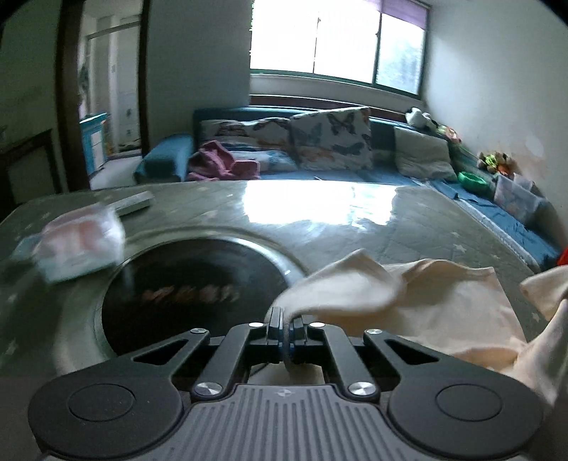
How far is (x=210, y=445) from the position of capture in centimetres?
4.2

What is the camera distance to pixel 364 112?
1.648 meters

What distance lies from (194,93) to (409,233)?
68.07 inches

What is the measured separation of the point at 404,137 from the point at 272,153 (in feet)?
3.540

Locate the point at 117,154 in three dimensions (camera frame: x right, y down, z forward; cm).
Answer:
(-228.3, -130.9, 288.7)

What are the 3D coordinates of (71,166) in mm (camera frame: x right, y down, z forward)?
(-1717, -669, 1516)

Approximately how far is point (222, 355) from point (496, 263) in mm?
464

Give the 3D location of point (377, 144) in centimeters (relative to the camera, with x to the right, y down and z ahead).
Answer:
(70.8, -81.0, 182.6)

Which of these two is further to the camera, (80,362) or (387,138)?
(387,138)

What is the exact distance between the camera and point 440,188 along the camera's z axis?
1588 millimetres

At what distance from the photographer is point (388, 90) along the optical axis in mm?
2304

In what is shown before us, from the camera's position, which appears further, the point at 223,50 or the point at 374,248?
the point at 223,50

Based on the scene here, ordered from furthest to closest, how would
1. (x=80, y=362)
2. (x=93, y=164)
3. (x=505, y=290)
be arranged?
(x=93, y=164) > (x=505, y=290) > (x=80, y=362)

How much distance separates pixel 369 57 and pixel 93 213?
114.18 inches

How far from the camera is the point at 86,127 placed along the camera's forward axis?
183.0 centimetres

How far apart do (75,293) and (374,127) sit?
2.047 meters

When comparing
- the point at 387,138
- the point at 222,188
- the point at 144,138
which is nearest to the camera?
the point at 222,188

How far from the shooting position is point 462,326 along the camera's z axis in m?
0.230

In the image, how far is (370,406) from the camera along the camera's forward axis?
0.170 feet

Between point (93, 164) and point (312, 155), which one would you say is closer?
point (312, 155)

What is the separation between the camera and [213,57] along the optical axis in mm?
1381

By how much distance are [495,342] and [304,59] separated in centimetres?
268.7

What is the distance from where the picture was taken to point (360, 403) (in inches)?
2.10
